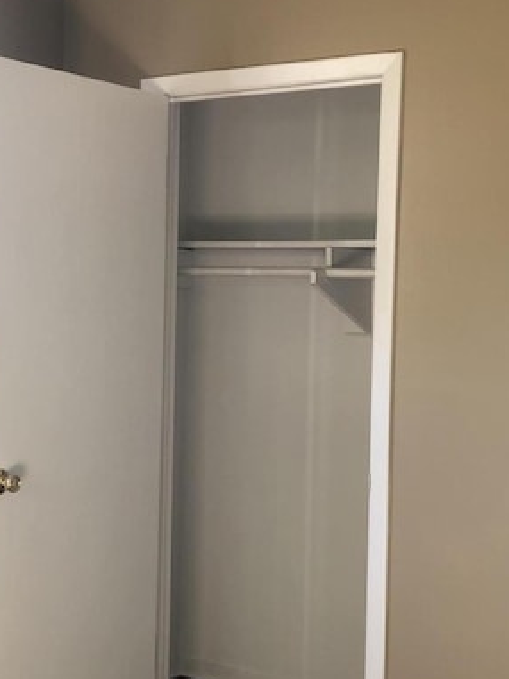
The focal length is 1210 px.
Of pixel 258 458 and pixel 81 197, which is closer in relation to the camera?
pixel 81 197

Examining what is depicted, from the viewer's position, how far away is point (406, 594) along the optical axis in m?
3.36

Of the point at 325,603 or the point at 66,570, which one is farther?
the point at 325,603

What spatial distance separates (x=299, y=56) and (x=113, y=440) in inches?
49.1

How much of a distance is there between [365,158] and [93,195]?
118cm

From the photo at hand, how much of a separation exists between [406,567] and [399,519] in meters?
0.13

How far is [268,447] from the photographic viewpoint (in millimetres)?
4459

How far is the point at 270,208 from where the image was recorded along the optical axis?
14.6 ft

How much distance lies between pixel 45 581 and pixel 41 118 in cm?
128

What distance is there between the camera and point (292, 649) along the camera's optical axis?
4418 millimetres

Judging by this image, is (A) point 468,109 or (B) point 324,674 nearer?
(A) point 468,109

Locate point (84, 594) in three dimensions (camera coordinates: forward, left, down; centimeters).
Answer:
(349, 49, 74)

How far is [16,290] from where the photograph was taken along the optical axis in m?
3.21

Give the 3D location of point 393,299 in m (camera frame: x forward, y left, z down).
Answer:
(3.39, -0.38, -0.11)

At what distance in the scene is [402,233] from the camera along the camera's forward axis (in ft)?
11.1

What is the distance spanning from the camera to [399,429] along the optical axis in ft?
11.1

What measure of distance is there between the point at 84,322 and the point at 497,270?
1150 millimetres

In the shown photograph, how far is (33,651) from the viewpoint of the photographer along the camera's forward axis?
331 centimetres

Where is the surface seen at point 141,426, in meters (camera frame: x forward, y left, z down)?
(3.70, 0.35, 0.27)

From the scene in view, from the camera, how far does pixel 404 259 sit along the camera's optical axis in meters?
3.38

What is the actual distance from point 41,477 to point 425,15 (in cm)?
164
